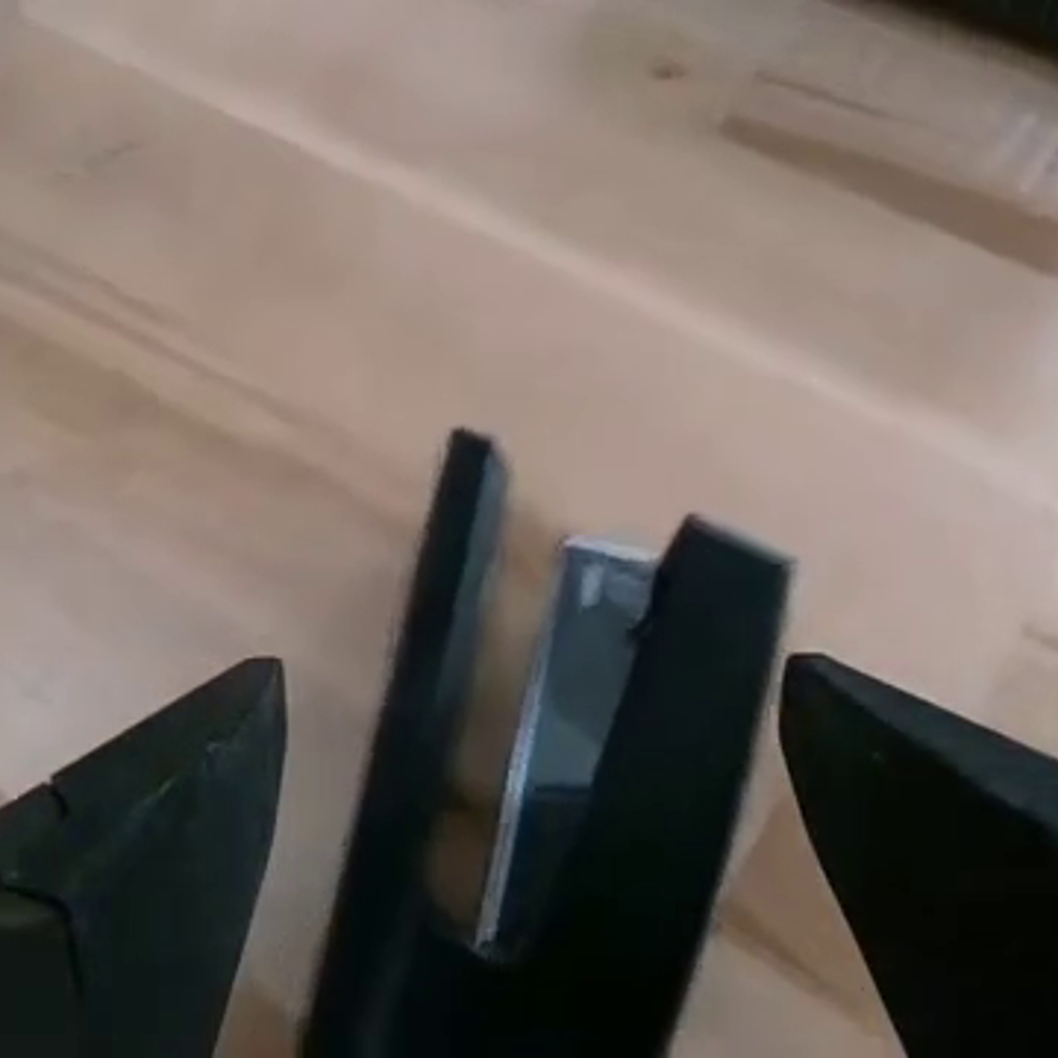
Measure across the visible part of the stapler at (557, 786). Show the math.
Actual size ≈ 4.7 cm
Opposite edges: (376, 742), (732, 830)
Size in the image = sqrt((732 - 376)^2 + (830 - 742)^2) = 367 px
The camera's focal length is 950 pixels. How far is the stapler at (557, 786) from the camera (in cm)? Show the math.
Depth = focal length * actual size / size in the image = 950 * 4.7 / 367 = 12.2 cm
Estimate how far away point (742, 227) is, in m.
0.186
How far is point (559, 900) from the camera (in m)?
0.120
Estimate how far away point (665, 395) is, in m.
0.175
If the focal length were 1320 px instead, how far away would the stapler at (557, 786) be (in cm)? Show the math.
Depth = focal length * actual size / size in the image = 1320 * 4.7 / 367 = 16.9 cm
